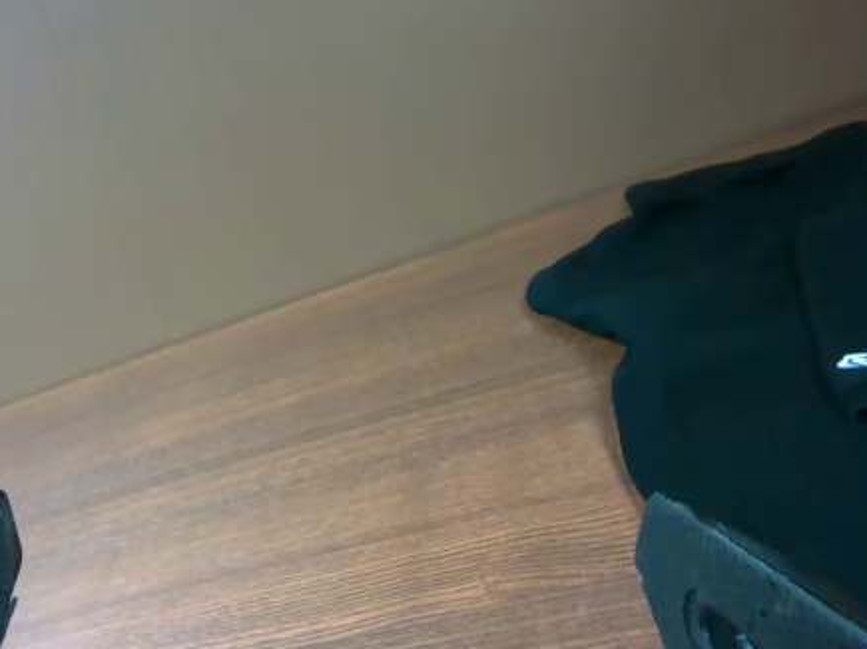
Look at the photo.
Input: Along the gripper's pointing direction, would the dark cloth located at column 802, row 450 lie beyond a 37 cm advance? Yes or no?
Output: No.
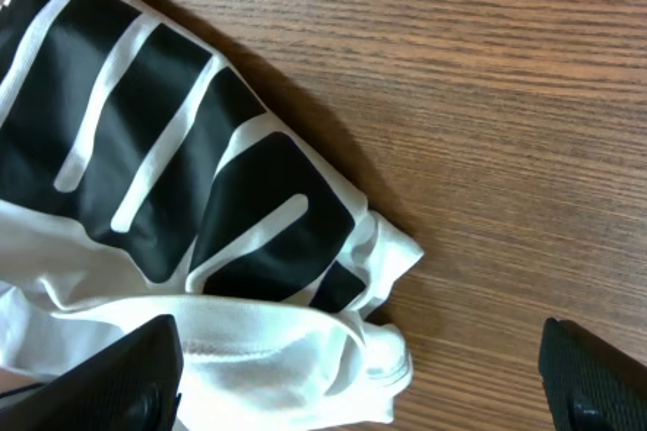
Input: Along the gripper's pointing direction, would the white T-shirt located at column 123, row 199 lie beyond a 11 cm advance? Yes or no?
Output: No.
